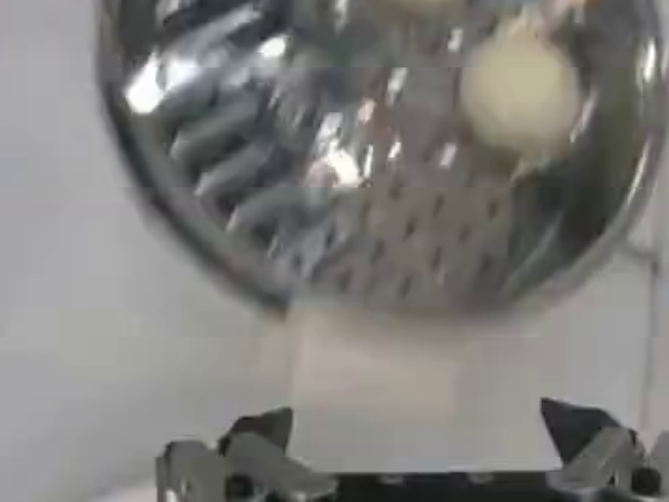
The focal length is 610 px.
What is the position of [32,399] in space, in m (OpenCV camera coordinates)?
(-0.193, 0.096, 0.407)

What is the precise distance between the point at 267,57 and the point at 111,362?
229 millimetres

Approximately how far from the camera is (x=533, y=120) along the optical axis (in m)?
0.340

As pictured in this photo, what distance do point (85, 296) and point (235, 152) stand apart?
6.95 inches

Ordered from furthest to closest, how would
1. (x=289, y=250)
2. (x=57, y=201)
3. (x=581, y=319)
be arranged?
1. (x=581, y=319)
2. (x=57, y=201)
3. (x=289, y=250)

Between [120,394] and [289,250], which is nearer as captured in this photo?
[289,250]

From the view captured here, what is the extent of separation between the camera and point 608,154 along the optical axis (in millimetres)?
327

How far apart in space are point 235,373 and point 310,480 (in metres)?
0.325

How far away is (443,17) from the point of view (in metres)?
0.371

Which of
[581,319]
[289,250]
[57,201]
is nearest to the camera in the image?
[289,250]

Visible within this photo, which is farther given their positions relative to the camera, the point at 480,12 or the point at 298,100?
the point at 480,12

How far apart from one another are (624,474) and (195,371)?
35.1 centimetres

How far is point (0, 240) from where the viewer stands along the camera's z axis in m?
0.421

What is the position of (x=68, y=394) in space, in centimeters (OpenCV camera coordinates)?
(-17.3, 9.4, 41.3)

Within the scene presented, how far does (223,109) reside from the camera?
1.072 feet

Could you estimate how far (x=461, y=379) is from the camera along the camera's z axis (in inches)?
19.42

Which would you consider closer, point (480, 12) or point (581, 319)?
point (480, 12)

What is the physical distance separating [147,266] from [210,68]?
6.68 inches

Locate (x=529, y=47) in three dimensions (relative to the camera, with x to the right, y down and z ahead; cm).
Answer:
(11.2, -11.7, 34.5)

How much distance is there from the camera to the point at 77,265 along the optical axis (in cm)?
43.1

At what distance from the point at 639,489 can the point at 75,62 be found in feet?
1.500

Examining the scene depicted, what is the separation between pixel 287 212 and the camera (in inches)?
12.87

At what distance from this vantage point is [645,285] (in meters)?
0.560
